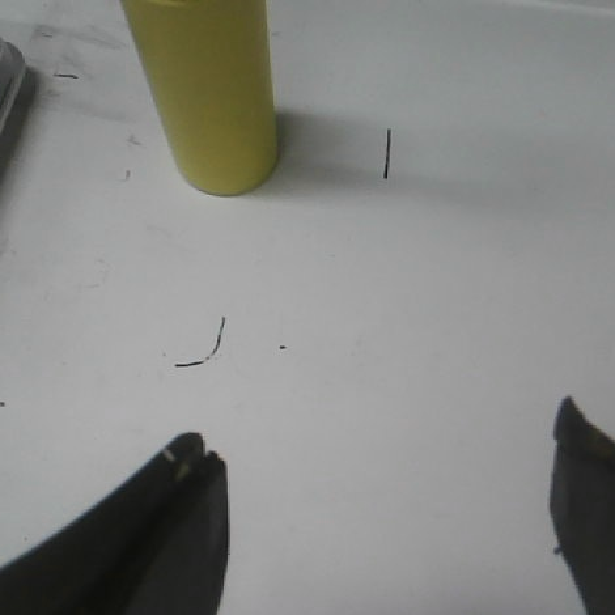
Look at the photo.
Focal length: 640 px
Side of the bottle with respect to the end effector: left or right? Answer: Left
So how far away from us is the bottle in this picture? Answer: About 28.5 centimetres
